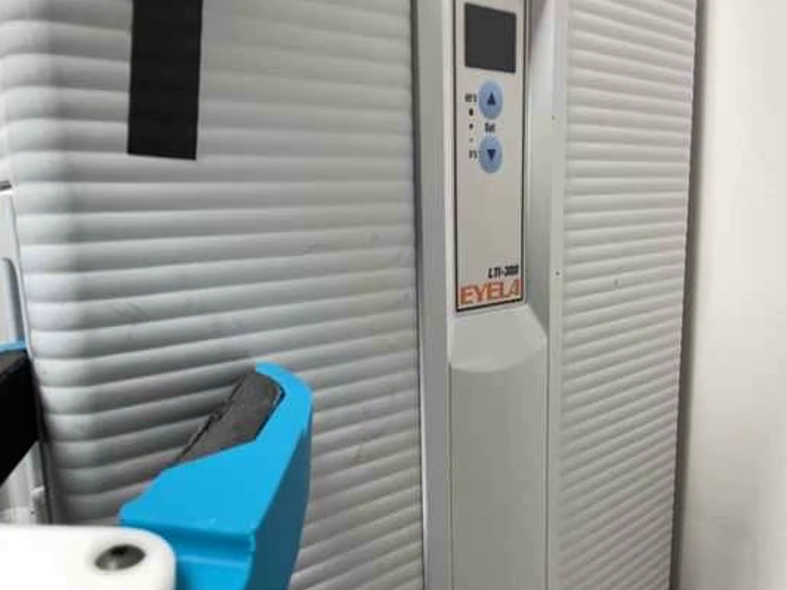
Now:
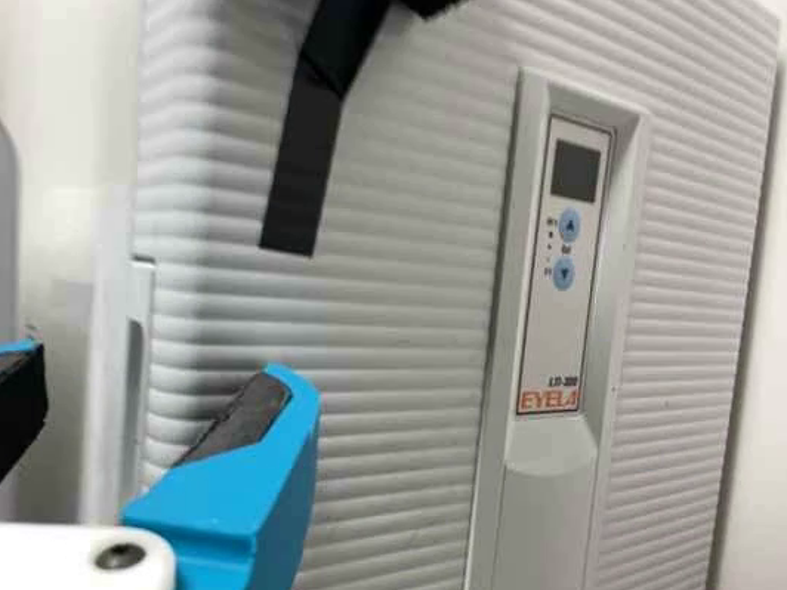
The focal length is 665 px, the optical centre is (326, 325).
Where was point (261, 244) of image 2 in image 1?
[130, 150]
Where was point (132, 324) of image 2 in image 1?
[7, 262]
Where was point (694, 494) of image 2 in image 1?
[653, 372]
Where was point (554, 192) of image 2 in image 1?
[468, 65]
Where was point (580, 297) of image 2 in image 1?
[512, 179]
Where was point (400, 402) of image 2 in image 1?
[324, 313]
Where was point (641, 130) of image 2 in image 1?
out of view
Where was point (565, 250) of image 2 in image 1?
[489, 128]
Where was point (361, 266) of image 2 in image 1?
[258, 166]
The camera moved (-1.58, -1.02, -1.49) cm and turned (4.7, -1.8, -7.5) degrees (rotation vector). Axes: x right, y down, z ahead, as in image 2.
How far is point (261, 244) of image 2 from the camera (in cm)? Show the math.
In image 1: (130, 150)
Lens distortion: small
Without the rotation = (130, 150) rotated by (-4.7, 1.8, 7.5) degrees = (176, 186)
Parallax in x = 176 - 261 = -85 px
Pixels from centre = 176 - 326 = -150 px
Depth = (focal length × move right - pixels from centre × move ahead) / parallax = (665 × (-1.58) - (-150) × (-1.49)) / (-85) = (-1050.7 - 223.5) / (-85) = -1274.2 / (-85) = 15.0 cm
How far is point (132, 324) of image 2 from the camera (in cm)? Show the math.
In image 1: (7, 262)
Lens distortion: small
Without the rotation = (7, 262) rotated by (-4.7, 1.8, 7.5) degrees = (41, 278)
Parallax in x = 41 - 132 = -91 px
Pixels from centre = 41 - 326 = -285 px
Depth = (focal length × move right - pixels from centre × move ahead) / parallax = (665 × (-1.58) - (-285) × (-1.49)) / (-91) = (-1050.7 - 424.65) / (-91) = -1475.35 / (-91) = 16.2 cm
